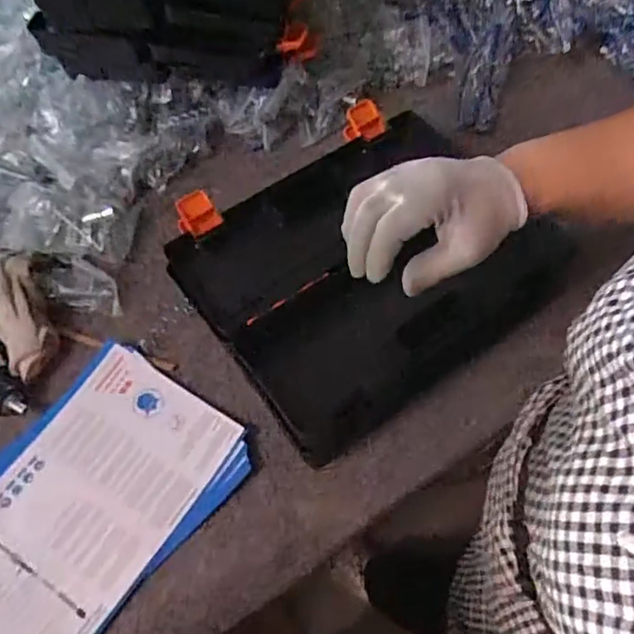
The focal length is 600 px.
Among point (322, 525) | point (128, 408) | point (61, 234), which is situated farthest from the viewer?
point (61, 234)

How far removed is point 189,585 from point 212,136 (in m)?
0.549

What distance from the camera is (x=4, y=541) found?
1.952 ft

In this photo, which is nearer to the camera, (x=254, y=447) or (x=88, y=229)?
(x=254, y=447)

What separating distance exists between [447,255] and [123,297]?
445 millimetres

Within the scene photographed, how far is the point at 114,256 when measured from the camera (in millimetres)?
736

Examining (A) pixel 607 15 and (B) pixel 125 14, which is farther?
(A) pixel 607 15

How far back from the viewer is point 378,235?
1.309 ft

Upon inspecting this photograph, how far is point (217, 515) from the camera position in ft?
1.929

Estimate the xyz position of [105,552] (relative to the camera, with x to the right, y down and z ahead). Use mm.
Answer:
(-201, 226, 588)

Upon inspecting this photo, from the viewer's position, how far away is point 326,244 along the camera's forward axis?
25.32 inches

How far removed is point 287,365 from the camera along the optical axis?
0.616 meters

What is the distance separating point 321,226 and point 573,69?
0.449 metres

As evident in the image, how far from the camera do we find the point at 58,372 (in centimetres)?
69.7

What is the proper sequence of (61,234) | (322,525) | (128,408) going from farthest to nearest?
(61,234), (128,408), (322,525)

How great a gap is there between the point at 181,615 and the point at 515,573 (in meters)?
0.312

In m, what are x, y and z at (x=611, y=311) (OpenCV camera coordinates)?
(0.149, -0.003, 0.293)

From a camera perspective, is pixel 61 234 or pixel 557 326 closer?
pixel 557 326

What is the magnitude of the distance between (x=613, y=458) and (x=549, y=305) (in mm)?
385

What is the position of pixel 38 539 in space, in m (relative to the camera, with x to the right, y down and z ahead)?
(-0.266, 0.215, 0.596)

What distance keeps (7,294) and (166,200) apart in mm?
221

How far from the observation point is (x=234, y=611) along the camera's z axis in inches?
22.83

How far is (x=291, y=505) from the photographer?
0.588 meters
